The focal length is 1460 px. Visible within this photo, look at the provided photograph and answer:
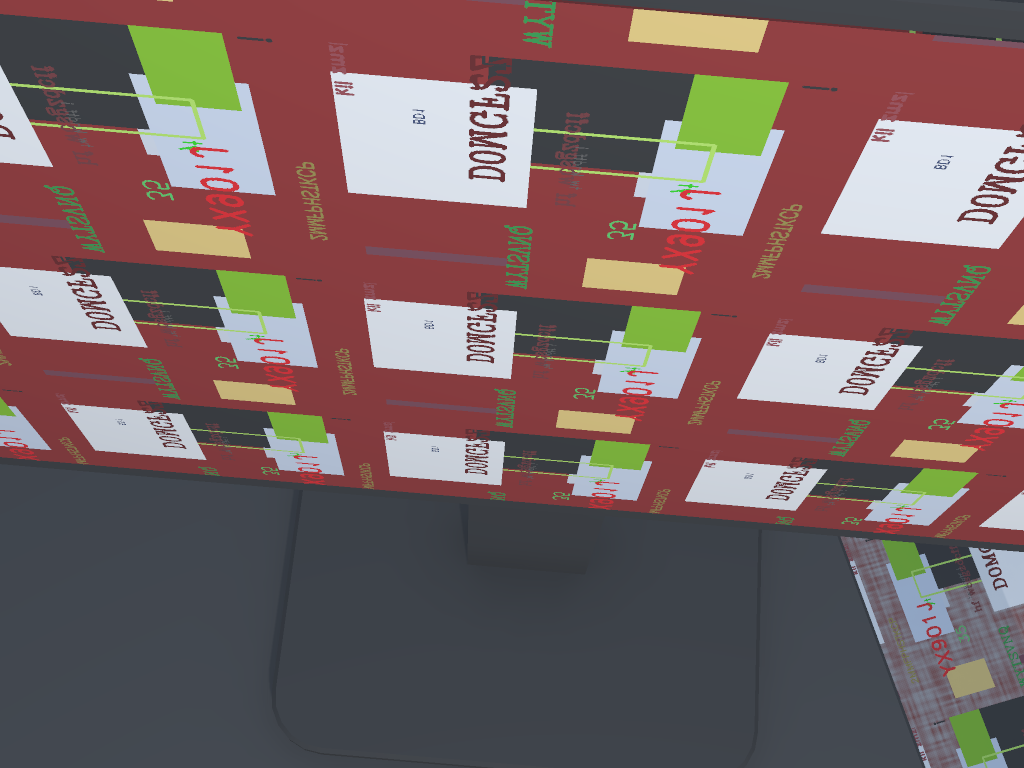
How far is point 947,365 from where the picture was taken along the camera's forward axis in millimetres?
392

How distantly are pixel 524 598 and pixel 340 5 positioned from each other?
0.448 meters

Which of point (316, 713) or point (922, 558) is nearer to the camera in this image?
point (316, 713)

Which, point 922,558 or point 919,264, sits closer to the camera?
point 919,264

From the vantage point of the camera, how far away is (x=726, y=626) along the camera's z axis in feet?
2.215

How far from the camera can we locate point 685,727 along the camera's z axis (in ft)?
2.159

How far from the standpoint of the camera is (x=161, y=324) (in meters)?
0.409

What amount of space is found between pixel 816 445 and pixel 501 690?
0.254 m

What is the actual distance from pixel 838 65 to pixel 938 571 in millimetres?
1396

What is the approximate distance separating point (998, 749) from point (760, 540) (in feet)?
3.140

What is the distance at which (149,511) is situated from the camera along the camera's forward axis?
69.6 cm

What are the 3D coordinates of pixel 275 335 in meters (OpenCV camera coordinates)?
(-0.066, -0.014, 0.410)

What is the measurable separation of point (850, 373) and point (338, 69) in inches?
7.26

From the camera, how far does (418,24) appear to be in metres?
0.265

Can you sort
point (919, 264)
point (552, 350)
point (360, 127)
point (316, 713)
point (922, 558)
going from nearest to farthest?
point (360, 127), point (919, 264), point (552, 350), point (316, 713), point (922, 558)

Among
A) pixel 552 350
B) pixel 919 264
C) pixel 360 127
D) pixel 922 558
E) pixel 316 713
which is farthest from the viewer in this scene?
pixel 922 558

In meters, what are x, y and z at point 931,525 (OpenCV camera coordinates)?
(0.152, 0.051, 0.530)

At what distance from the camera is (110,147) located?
0.317 meters

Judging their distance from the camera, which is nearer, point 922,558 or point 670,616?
point 670,616

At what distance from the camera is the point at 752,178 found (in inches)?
12.11

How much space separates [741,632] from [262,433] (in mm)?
280

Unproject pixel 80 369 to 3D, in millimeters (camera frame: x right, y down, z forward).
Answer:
(-132, -4, 449)

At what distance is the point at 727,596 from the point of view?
2.231 feet
